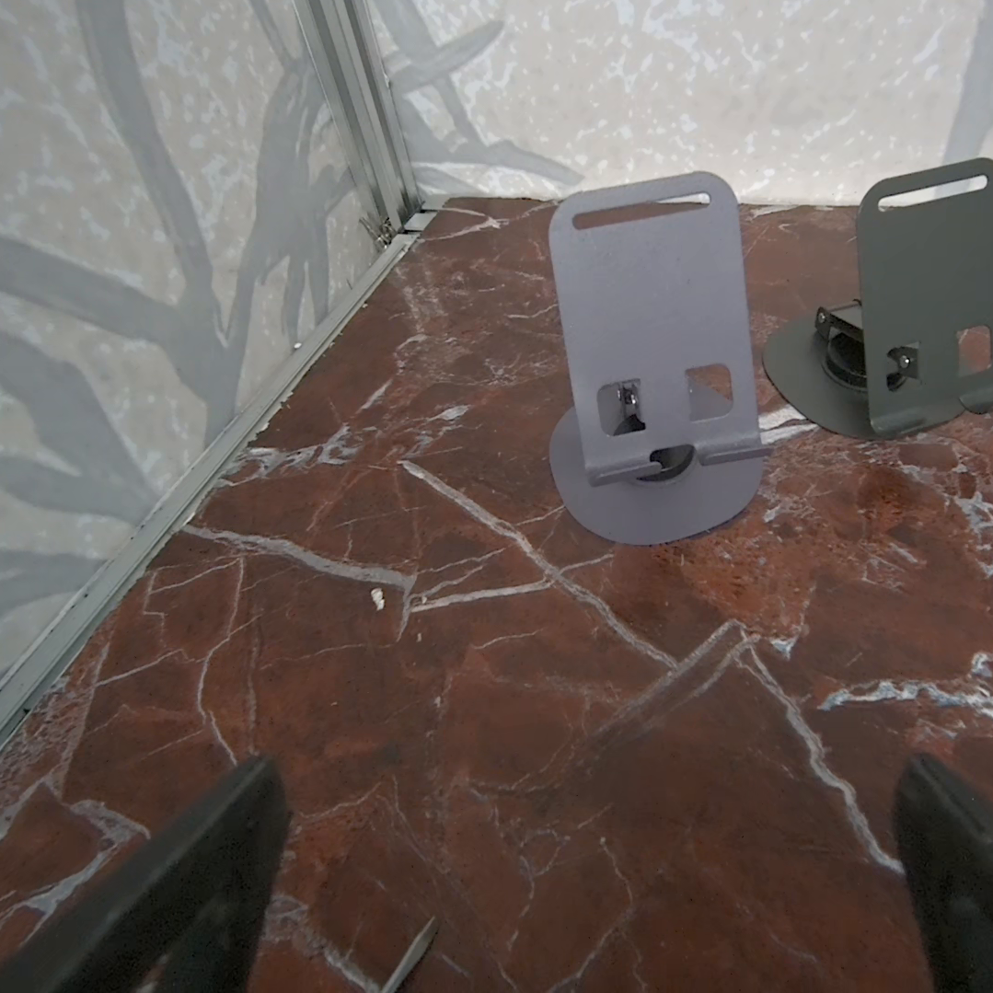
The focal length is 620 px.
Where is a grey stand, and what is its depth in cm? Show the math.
Position in the image: (632, 351)
Opposite edges: (625, 186), (669, 540)
Size in pixels = √((669 - 625)² + (540 - 186)²) = 357 px
Actual size ≈ 11.5 cm
Distance from the camera = focal length · actual size / size in pixels = 620 · 11.5 / 357 = 20.0 cm
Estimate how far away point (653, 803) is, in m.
0.167
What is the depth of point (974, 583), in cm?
20.1
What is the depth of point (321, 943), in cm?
15.3
